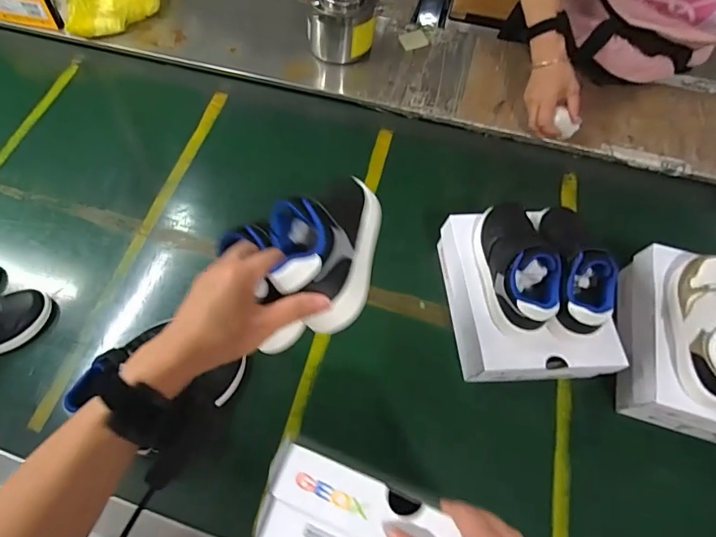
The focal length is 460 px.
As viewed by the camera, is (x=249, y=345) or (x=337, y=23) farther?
(x=337, y=23)

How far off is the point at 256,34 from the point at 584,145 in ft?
2.319

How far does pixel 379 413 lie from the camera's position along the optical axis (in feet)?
2.195

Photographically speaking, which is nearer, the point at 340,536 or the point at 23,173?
the point at 340,536

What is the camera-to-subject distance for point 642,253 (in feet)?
2.450

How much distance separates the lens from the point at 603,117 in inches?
35.97

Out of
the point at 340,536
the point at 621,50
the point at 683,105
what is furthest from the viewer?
the point at 683,105

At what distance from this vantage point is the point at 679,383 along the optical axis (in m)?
0.644

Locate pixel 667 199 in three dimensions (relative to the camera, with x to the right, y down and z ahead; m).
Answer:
(0.582, -0.136, 0.964)

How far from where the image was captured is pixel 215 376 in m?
0.639

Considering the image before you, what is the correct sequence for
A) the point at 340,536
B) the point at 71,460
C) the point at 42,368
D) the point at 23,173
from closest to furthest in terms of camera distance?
the point at 71,460 < the point at 340,536 < the point at 42,368 < the point at 23,173

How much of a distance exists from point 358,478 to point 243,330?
0.474ft

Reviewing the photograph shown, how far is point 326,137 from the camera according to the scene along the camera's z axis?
99.2cm

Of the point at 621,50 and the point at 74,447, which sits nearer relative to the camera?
the point at 74,447

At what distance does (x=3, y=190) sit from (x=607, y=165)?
1.105m

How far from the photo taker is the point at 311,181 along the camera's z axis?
1.037 meters

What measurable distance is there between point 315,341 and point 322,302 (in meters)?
0.333

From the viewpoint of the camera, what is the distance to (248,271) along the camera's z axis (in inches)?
14.50

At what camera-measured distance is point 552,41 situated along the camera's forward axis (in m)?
0.802

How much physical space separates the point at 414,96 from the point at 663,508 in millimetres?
752

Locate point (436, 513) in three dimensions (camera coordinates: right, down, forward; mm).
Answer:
(55, 186, 371)

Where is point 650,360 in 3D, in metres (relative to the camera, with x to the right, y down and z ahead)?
(0.376, 0.118, 0.669)

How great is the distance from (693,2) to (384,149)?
0.484 meters
